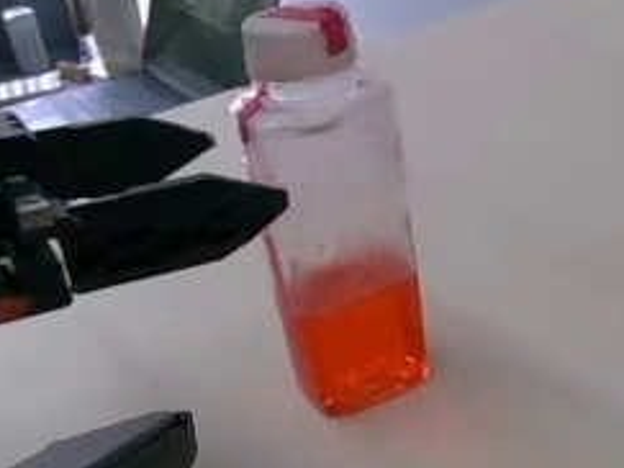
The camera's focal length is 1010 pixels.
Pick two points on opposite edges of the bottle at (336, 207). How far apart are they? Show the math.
Actual size ≈ 16.0 cm
Opposite edges: (292, 7), (379, 401)
Size in the image = √((379 - 292)² + (401 - 7)²) = 403 px
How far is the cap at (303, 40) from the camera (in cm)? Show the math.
Actual size ≈ 4.1 cm
Opposite edges: (244, 51), (353, 32)
Size in the image = √((353 - 244)² + (51 - 32)²) = 111 px
Distance from the camera = focal length · actual size / size in the image = 1010 · 4.1 / 111 = 37.3 cm
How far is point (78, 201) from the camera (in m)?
0.36
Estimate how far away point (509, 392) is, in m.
0.42
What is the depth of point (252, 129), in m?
0.35
